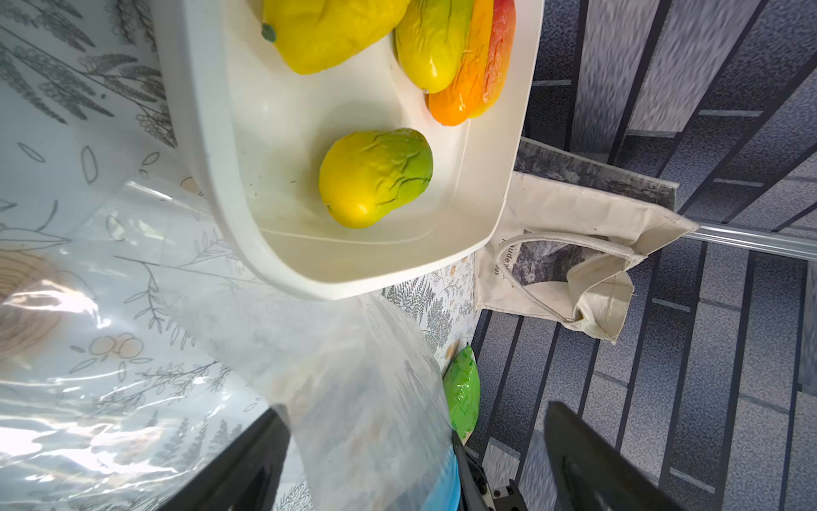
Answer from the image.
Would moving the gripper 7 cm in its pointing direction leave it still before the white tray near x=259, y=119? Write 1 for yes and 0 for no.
1
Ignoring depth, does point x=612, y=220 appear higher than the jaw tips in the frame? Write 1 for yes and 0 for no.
1.
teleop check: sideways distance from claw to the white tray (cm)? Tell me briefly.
For the white tray: 8.6 cm to the left.
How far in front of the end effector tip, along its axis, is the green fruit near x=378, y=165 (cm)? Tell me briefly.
12.6 cm from the fingertips.
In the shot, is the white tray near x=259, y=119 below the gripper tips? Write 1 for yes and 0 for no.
0.
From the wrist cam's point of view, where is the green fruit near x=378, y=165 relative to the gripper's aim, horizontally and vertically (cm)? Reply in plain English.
2.2 cm to the left and 5.2 cm up, then it's aligned.
